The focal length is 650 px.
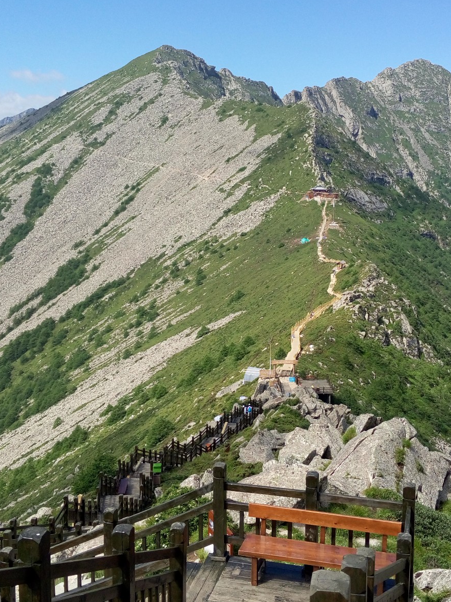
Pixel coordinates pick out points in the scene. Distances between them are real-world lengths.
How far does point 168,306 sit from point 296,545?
49.8 meters

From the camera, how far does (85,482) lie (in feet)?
89.5

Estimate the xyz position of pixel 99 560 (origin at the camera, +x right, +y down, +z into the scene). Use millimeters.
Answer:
(-1100, 2276, 6048)

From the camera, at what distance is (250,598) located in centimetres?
841

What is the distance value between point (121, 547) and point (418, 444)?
515 inches

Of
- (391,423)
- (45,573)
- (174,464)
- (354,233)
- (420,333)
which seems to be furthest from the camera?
(354,233)

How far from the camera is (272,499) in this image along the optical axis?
40.6 ft

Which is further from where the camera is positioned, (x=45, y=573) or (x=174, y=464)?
(x=174, y=464)

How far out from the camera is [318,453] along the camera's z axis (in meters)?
16.9

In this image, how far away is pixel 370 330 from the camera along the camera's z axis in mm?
32050

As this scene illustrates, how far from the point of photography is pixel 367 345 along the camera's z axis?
30.4m

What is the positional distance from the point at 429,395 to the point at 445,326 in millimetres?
12887

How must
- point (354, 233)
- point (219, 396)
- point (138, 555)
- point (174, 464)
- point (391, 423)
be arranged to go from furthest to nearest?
point (354, 233)
point (219, 396)
point (174, 464)
point (391, 423)
point (138, 555)

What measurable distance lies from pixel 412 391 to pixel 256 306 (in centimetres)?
1547

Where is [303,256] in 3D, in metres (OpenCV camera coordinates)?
(5.84, -3.31, 48.04)

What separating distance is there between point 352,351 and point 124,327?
35.9 meters

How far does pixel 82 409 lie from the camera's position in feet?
156

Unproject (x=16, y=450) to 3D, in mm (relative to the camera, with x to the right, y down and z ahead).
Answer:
(-15358, 10959, 50370)

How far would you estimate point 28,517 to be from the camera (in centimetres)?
2536

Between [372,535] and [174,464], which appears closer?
[372,535]

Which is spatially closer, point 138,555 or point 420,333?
point 138,555

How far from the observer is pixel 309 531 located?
9.53m

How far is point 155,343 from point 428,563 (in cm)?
4057
